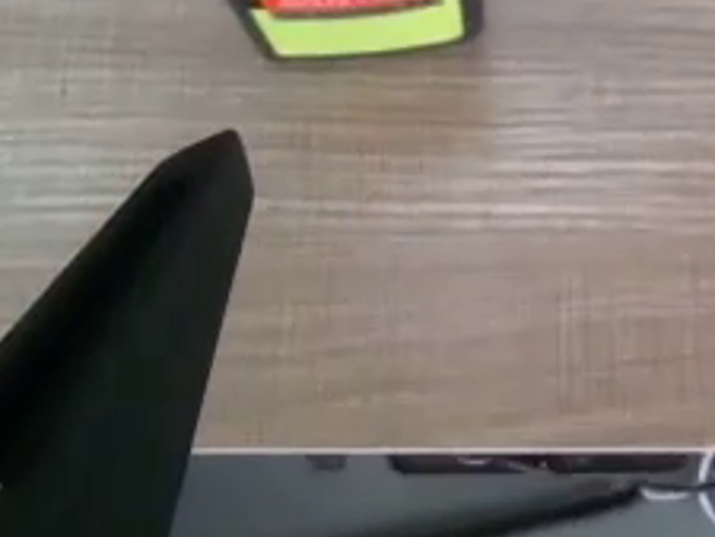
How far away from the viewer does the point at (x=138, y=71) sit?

0.308 m

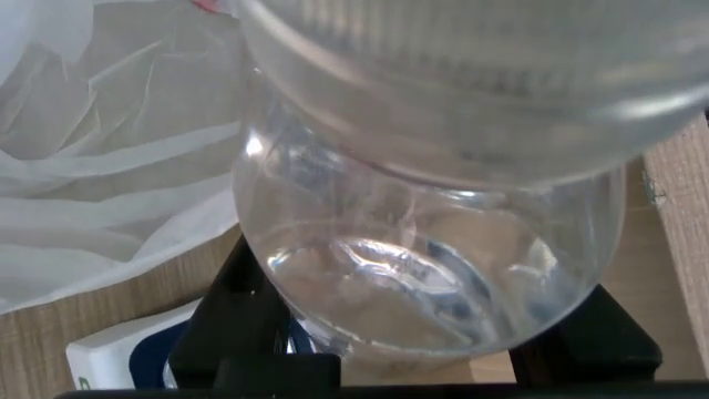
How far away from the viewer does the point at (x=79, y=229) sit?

0.189 m

